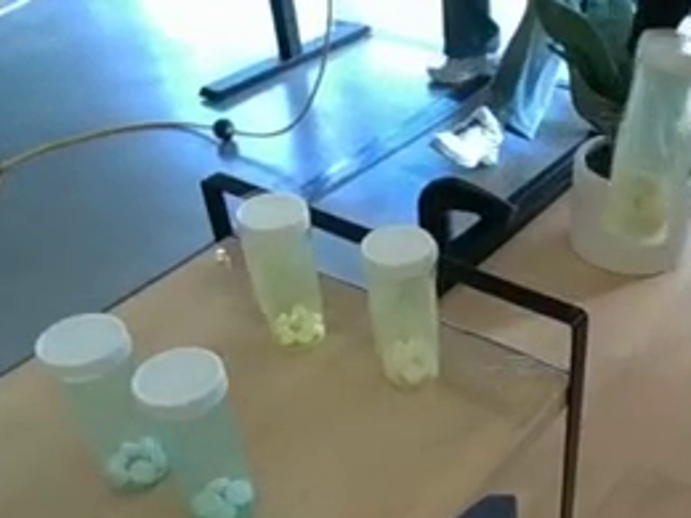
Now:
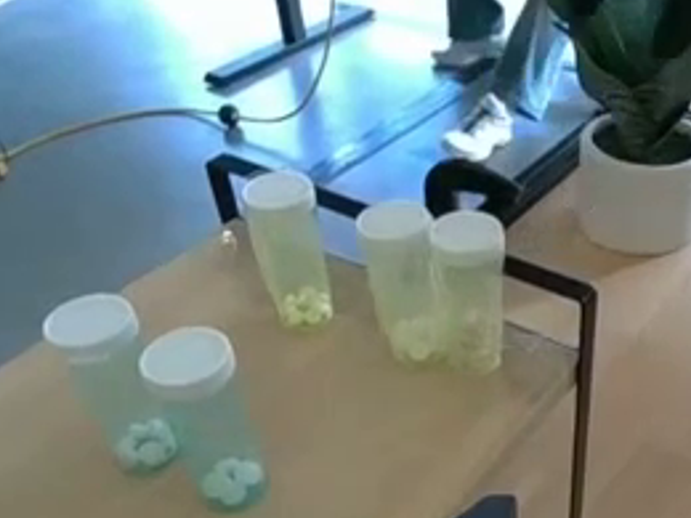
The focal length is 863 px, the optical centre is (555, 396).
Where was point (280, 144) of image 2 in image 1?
[274, 159]
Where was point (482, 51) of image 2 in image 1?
[477, 69]
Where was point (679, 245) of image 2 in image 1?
[670, 266]
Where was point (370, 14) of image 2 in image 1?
[367, 31]
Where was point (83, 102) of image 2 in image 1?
[78, 114]
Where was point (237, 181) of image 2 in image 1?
[232, 201]
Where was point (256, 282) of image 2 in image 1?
[249, 302]
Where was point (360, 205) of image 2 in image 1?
[355, 227]
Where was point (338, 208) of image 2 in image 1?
[333, 229]
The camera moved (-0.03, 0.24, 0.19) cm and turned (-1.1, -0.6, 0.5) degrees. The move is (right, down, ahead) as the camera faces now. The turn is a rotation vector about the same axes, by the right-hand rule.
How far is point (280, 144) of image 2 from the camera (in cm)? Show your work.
In image 1: (274, 159)
Lens distortion: small
With the camera's turn undone = (274, 159) rotated by (1.1, 0.6, -0.5) degrees = (280, 144)
Disparity in x = 280 - 280 = 0 px, too small to triangulate
Depth by eye ≈ 259.2 cm
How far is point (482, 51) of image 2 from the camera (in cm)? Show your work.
In image 1: (477, 69)
Lens distortion: small
With the camera's turn undone = (477, 69) rotated by (1.1, 0.6, -0.5) degrees = (483, 51)
Disparity in x = 483 - 482 = 1 px, too small to triangulate
Depth by eye ≈ 306.5 cm
